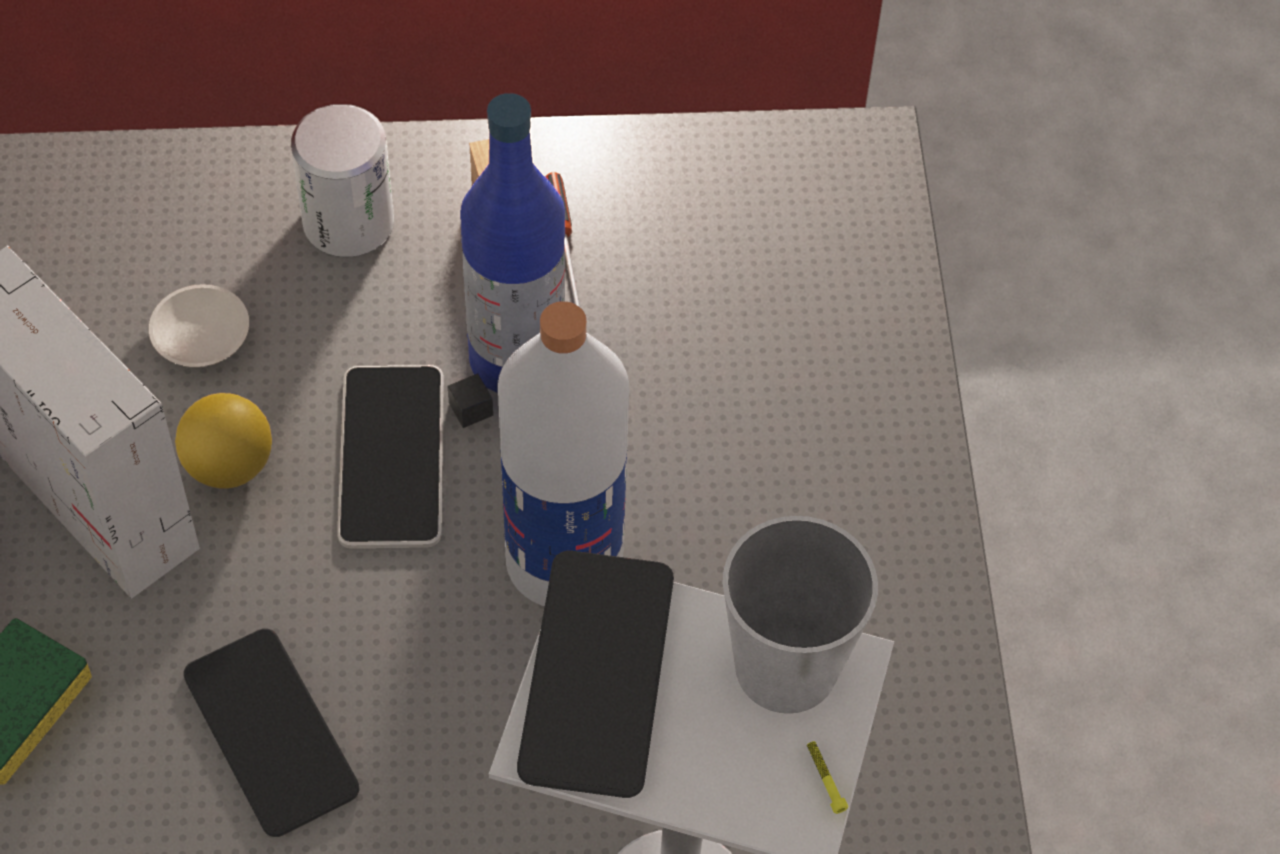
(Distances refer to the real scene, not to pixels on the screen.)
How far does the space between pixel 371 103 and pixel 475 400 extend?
0.600 meters

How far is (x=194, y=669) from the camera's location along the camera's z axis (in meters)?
1.743

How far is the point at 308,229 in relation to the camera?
6.363ft

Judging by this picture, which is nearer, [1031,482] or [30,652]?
[30,652]

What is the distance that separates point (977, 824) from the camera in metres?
1.702

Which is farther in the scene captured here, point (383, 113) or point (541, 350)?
point (383, 113)

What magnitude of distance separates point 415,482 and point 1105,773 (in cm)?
105.3

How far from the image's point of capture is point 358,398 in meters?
1.871

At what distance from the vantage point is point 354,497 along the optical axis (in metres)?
1.823

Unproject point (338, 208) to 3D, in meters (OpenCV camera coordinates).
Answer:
(-0.237, -0.171, 1.893)

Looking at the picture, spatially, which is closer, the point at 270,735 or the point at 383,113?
the point at 270,735

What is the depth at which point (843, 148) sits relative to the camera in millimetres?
2025

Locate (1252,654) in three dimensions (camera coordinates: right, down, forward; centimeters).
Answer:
(67.5, 25.1, 265.8)

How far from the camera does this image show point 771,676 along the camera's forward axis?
134.9cm

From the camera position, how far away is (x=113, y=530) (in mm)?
1699

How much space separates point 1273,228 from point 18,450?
68.66 inches

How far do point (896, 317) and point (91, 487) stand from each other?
0.658 metres

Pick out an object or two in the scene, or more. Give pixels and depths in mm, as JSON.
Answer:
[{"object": "cup", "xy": [796, 606], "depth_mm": 1412}, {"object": "phone", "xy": [596, 675], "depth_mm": 1400}]
